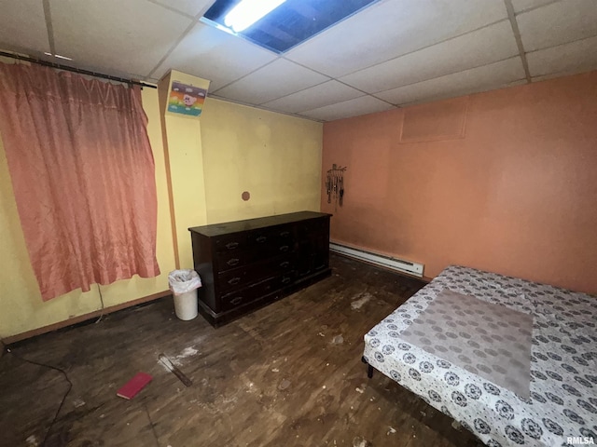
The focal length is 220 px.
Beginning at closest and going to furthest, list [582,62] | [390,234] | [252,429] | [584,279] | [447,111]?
[252,429] → [582,62] → [584,279] → [447,111] → [390,234]

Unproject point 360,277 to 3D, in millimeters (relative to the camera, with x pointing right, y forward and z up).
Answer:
(896, 3244, -788)

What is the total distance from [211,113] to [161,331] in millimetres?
2406

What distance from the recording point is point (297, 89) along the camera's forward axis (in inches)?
94.3

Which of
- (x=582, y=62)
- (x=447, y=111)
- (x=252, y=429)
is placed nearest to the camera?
(x=252, y=429)

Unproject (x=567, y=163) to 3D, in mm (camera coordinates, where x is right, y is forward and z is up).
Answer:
(2494, 2082, 558)

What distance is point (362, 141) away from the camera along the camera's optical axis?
3.53m

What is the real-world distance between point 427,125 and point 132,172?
341 centimetres

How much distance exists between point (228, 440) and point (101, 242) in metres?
1.94

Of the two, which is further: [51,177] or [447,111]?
[447,111]

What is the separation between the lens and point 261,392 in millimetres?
1548

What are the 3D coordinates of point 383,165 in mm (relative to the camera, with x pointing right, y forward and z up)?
(1275, 3355, 871)

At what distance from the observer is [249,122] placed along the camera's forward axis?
3004 mm

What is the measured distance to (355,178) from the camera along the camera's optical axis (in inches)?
147

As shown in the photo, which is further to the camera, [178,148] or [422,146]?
[422,146]

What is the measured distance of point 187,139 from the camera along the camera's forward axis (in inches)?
94.9

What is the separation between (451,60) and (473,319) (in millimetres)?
2005

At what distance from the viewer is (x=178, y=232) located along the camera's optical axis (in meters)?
2.50

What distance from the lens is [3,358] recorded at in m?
1.78

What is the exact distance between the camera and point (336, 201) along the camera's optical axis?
4117 millimetres

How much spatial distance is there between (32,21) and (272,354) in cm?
267

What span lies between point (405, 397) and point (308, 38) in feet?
8.19

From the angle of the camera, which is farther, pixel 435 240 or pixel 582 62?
pixel 435 240
